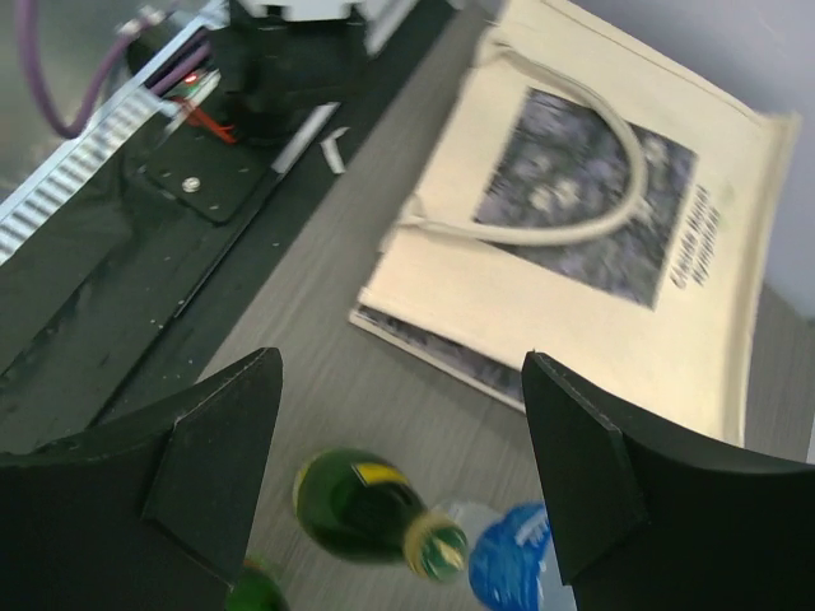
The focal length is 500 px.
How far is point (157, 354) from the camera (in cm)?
35.6
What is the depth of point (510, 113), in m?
0.458
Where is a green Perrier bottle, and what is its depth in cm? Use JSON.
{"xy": [358, 505], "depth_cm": 27.4}
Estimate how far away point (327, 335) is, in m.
0.406
